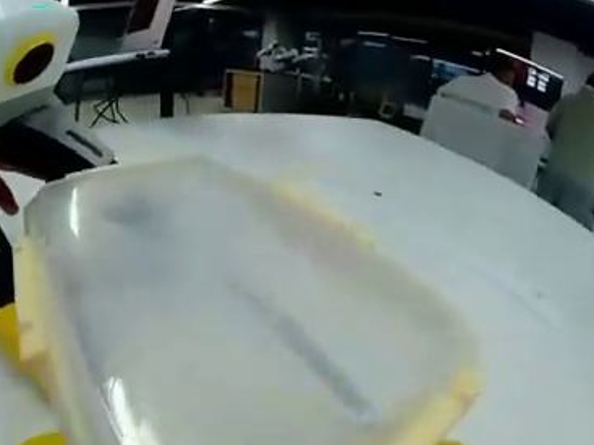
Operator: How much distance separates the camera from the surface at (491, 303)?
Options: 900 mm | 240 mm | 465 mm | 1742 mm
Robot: 240 mm
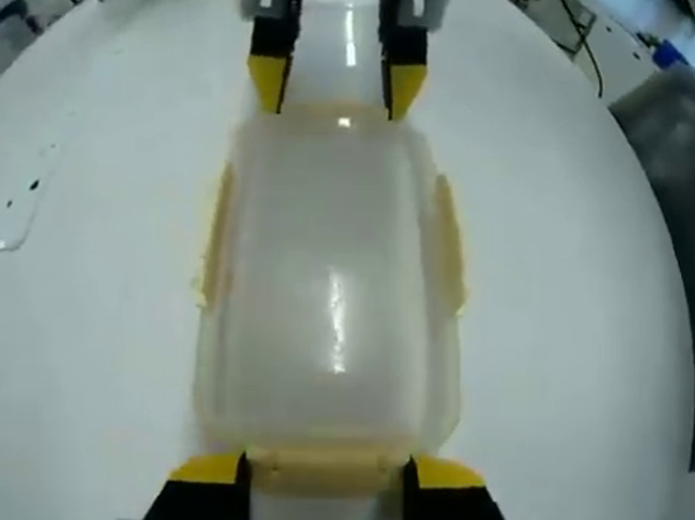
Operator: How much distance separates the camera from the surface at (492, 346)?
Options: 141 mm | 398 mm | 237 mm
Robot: 141 mm
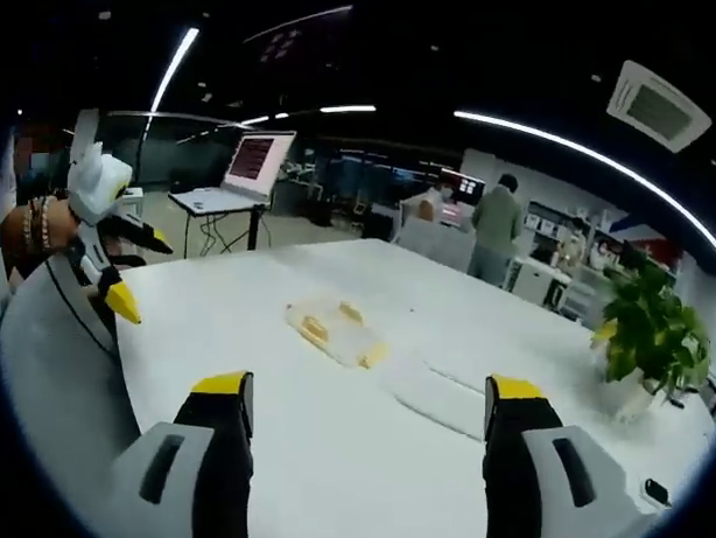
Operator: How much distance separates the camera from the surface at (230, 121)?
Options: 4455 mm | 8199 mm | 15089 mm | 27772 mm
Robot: 4455 mm
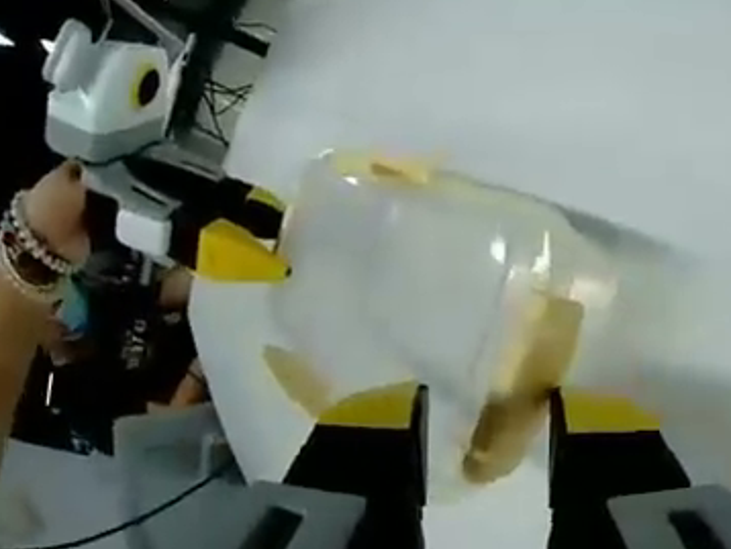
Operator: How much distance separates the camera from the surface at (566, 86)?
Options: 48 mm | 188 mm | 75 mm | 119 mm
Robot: 188 mm
